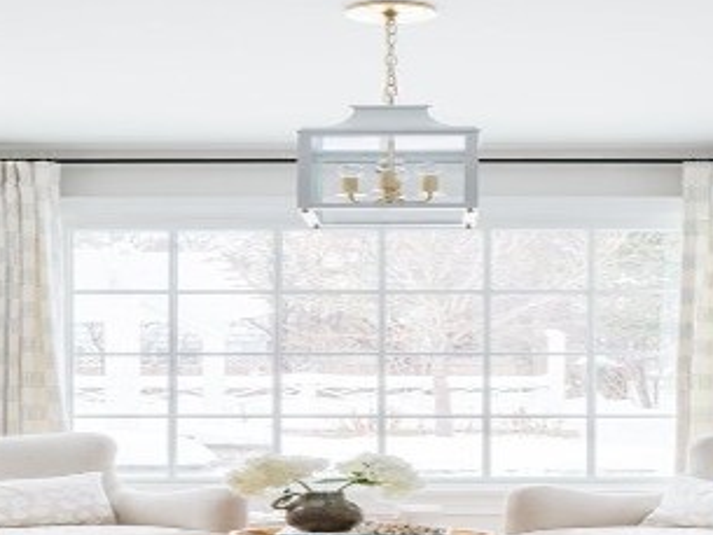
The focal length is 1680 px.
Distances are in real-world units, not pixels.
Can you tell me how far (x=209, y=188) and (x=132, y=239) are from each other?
50cm

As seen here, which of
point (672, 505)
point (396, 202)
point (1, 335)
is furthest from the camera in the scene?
point (1, 335)

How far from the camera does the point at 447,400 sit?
8.36 metres

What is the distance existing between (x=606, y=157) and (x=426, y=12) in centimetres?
317

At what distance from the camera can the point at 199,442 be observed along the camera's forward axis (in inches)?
329

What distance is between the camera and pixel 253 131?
7.72 m

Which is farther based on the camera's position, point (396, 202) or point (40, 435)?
point (40, 435)

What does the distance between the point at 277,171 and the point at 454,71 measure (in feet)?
6.99

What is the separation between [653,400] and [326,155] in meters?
3.79

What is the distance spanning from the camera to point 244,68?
247 inches

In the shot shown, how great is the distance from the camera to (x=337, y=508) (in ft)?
17.4

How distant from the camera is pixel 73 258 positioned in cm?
840

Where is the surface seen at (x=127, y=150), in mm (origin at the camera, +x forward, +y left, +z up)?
(8253, 1120, 570)

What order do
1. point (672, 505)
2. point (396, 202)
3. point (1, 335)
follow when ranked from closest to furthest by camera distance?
point (396, 202)
point (672, 505)
point (1, 335)

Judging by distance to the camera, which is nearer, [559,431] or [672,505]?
[672,505]

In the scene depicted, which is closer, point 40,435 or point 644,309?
point 40,435

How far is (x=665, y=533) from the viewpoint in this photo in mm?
5958

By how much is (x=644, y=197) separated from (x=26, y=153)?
119 inches

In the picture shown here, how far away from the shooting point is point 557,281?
8.38 metres

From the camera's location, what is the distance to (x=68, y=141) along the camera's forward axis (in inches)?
315

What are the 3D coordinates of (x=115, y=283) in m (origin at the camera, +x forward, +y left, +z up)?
(8.41, 1.20, -0.08)

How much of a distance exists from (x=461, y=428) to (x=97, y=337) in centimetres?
188

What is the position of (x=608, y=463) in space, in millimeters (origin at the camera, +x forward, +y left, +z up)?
(8337, -1256, -977)
